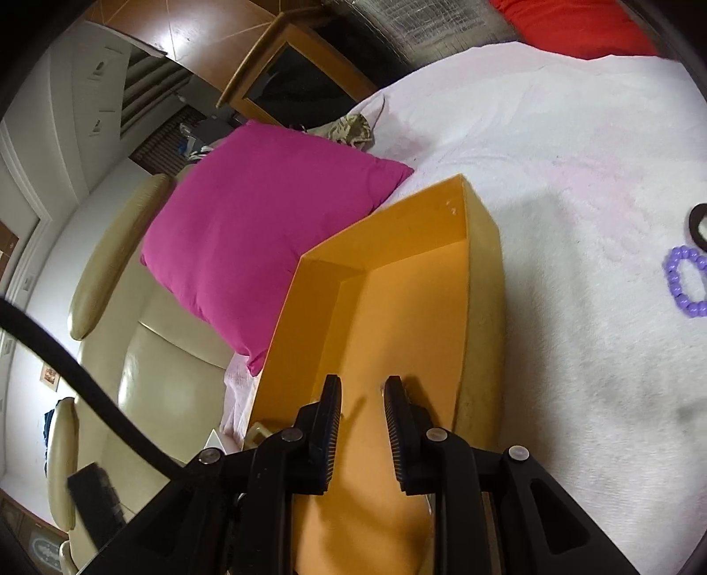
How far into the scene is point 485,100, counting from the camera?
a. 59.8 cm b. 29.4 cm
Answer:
b.
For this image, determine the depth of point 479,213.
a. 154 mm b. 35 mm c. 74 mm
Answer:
a.
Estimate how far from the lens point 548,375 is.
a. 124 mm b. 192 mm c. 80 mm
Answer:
a.
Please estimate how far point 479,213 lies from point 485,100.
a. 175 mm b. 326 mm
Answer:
b.
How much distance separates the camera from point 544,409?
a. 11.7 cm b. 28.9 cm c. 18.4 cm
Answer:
a.
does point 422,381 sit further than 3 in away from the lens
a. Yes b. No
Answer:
a.
